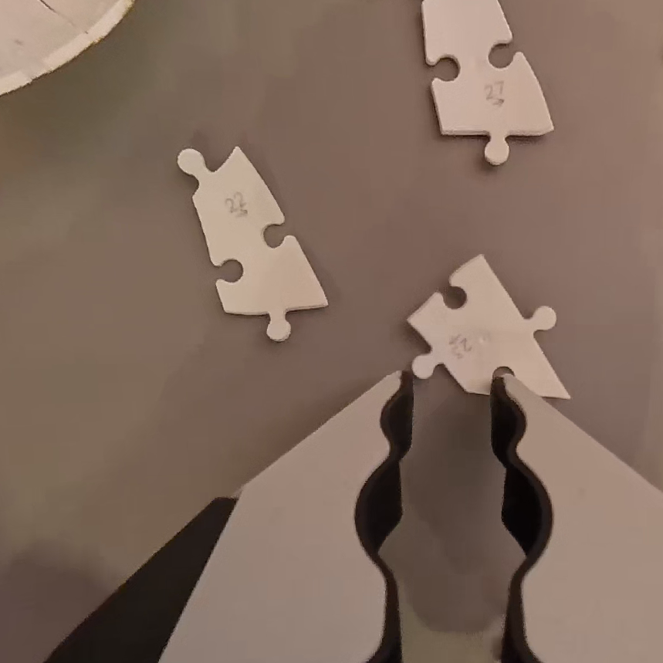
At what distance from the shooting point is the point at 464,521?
15.3 centimetres

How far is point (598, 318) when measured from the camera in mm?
146

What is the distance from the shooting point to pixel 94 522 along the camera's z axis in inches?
6.86

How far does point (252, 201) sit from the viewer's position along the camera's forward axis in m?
0.164

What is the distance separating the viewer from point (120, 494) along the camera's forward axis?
17.3 centimetres

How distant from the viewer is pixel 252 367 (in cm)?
16.5
